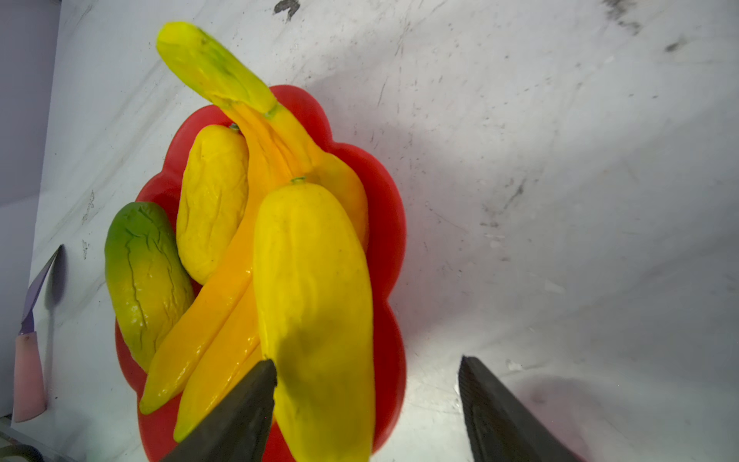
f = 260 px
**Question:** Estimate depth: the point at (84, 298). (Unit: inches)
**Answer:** That's 13.3 inches.

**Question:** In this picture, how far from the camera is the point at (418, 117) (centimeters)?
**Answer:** The point at (418, 117) sits about 18.3 centimeters away.

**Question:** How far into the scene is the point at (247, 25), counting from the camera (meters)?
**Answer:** 0.266 meters from the camera.

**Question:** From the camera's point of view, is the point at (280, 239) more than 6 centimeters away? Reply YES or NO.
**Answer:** YES

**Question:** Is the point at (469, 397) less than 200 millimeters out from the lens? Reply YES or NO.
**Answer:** YES

